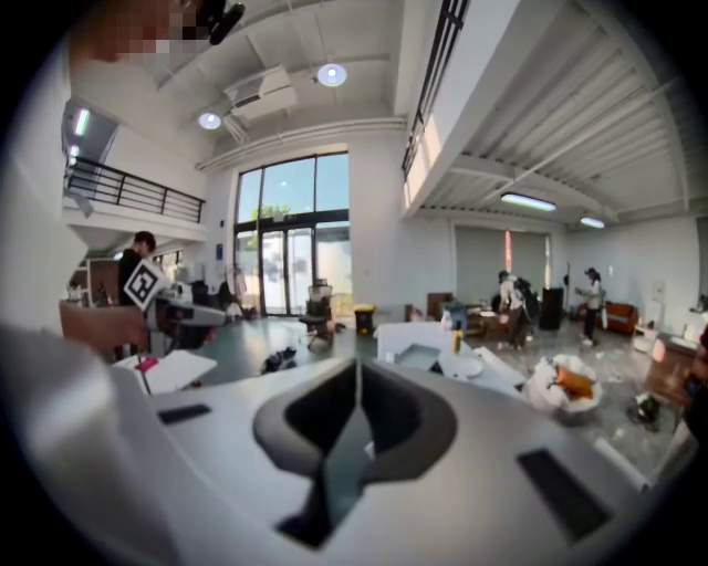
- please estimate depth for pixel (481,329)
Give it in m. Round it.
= 3.2
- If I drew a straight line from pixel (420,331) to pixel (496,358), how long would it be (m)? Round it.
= 0.7
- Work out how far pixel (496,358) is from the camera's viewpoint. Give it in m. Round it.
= 1.1
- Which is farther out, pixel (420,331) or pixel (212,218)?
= pixel (212,218)
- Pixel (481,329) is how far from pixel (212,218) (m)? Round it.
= 8.1
